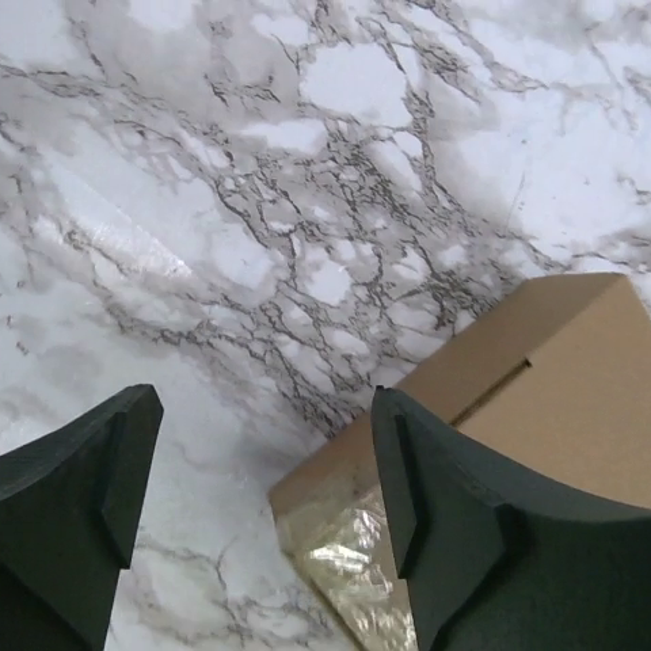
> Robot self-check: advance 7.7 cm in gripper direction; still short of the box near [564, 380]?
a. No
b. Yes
a.
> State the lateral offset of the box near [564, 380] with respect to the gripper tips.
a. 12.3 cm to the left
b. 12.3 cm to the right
b.
